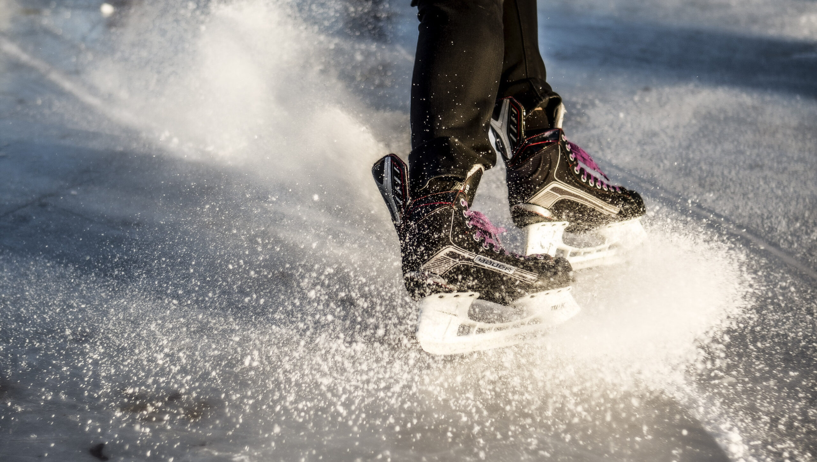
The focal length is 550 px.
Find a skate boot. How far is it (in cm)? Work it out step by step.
Location: (468, 269)
Opposite edges: (373, 168), (533, 336)
Apparent size = sqrt((533 - 373)^2 + (336 - 168)^2) = 232 px
Real size ≈ 34.5 cm
Depth = focal length * real size / apparent size = 550 * 34.5 / 232 = 81.8 cm
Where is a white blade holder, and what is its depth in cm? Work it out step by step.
Location: (485, 336)
Opposite edges: (416, 331), (578, 310)
Apparent size = sqrt((578 - 416)^2 + (331 - 310)^2) = 163 px
Real size ≈ 24.9 cm
Depth = focal length * real size / apparent size = 550 * 24.9 / 163 = 84.0 cm
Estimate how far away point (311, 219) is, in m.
1.086
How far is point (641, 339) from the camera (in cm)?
86.8
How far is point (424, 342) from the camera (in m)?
0.813
